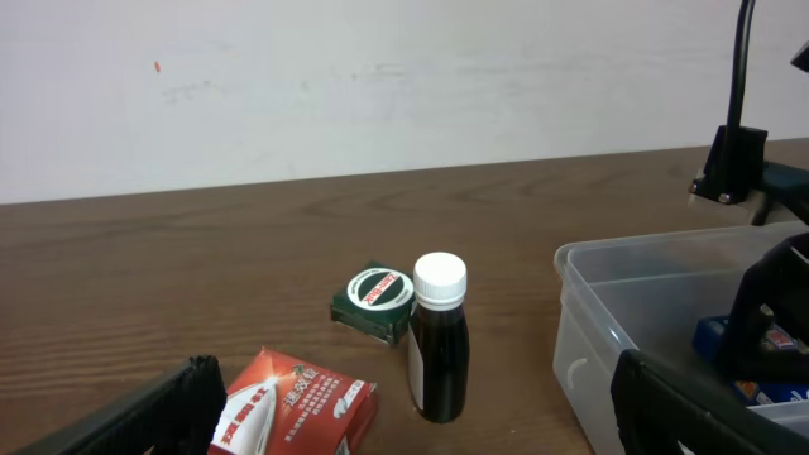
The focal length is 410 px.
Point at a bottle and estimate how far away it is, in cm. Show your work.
Position in the image: (436, 327)
Opposite edges: (408, 338), (468, 338)
Span in pixels = 468 - 408 = 60 px
Actual span ≈ 3.6 cm
Distance from the camera = focal length * actual span / span in pixels = 410 * 3.6 / 60 = 24.6 cm
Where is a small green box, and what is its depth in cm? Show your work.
Position in the image: (372, 303)
Opposite edges: (362, 331), (390, 267)
Span in pixels = sqrt((390 - 362)^2 + (331 - 267)^2) = 70 px
Actual span ≈ 6.2 cm
Distance from the camera = focal length * actual span / span in pixels = 410 * 6.2 / 70 = 36.3 cm
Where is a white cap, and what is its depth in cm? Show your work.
Position in the image: (439, 272)
Opposite edges: (439, 252), (439, 310)
Span in pixels = 310 - 252 = 58 px
Actual span ≈ 3.3 cm
Distance from the camera = focal length * actual span / span in pixels = 410 * 3.3 / 58 = 23.3 cm
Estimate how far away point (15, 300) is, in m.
0.391
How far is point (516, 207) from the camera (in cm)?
52.1
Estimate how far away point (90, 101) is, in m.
0.509
